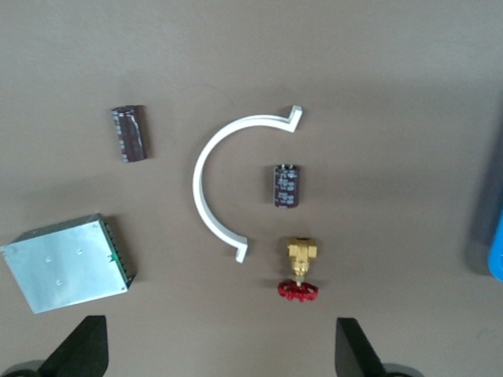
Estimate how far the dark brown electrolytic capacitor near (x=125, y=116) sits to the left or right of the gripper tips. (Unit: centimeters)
For the dark brown electrolytic capacitor near (x=125, y=116): 12.3 centimeters left.
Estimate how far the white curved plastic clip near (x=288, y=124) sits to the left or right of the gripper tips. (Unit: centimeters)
For the white curved plastic clip near (x=288, y=124): 5.6 centimeters right.
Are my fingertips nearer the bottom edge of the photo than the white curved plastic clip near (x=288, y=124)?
Yes.
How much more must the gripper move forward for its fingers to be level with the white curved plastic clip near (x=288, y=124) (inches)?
10.9 inches.
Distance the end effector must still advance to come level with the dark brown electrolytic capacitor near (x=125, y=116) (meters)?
Around 0.278 meters to go.
